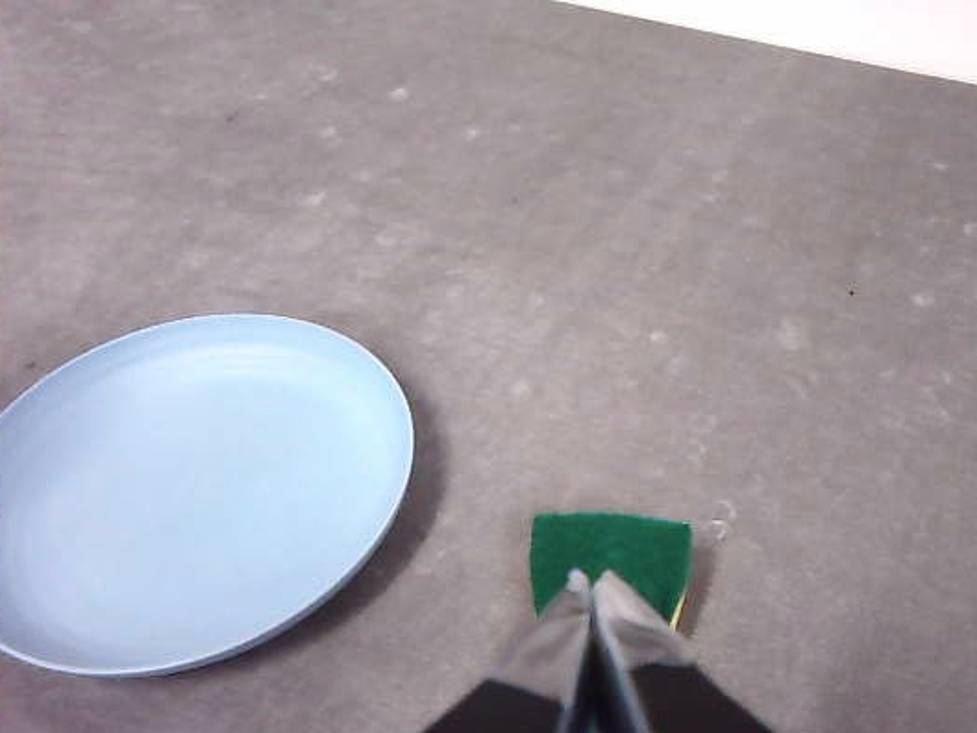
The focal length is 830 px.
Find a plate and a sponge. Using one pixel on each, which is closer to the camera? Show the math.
Plate: at (198, 476), depth ~ 40.1 cm
Sponge: at (646, 550), depth ~ 34.3 cm
Compare the depths: 34.3 < 40.1
Closer to the camera: sponge
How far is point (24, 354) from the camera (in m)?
0.46
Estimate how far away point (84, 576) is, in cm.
36.4
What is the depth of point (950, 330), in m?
0.48
